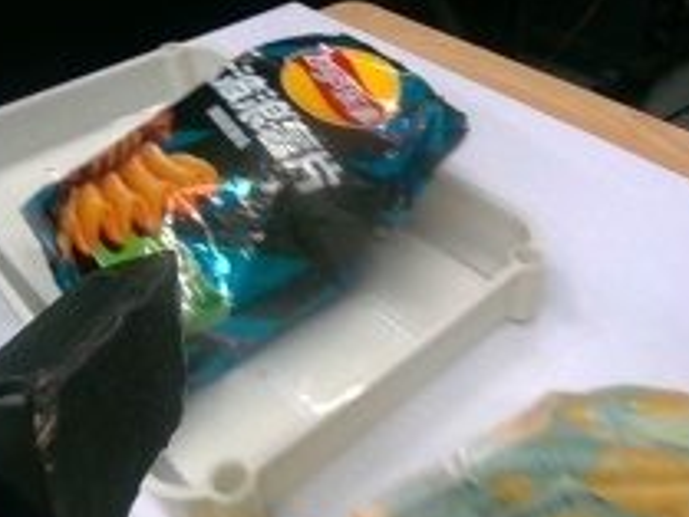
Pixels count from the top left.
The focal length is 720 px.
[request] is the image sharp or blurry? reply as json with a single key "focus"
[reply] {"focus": "blurry"}
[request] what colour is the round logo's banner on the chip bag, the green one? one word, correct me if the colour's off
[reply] Red
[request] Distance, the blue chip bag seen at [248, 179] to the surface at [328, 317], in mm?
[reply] about 83 mm
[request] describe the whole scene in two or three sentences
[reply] A crinkled black and teal chip bag with a yellow and red logo rests in an off-white plastic tray on a white surface, with a wooden edge behind it. A pale green-blue item with yellow patches is partly visible at the bottom right. A dark gripper part reaches in from the lower left.
